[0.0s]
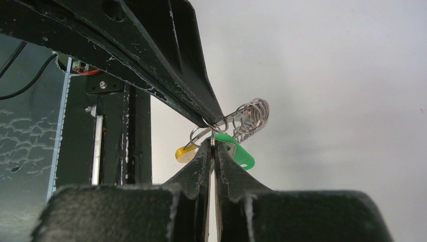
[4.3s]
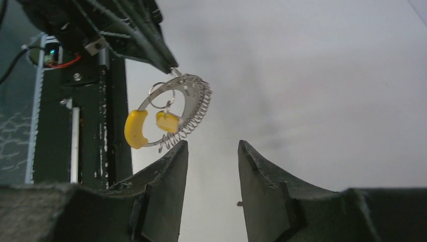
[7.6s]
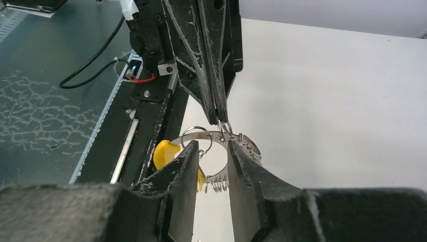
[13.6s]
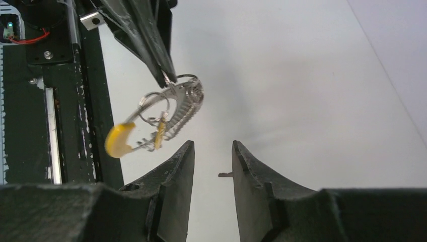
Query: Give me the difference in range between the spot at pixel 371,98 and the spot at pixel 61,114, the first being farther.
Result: 182 mm
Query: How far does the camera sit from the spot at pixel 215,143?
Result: 415 mm
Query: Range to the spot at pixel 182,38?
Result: 476 mm
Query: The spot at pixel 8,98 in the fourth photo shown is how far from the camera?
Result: 353 mm
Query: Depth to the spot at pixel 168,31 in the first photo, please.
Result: 124 mm
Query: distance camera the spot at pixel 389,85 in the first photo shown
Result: 440 mm
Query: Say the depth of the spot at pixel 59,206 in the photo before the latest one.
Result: 32 mm
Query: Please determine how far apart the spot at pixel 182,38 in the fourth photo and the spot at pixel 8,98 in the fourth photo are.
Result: 330 mm
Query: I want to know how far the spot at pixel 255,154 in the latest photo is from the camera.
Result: 427 mm
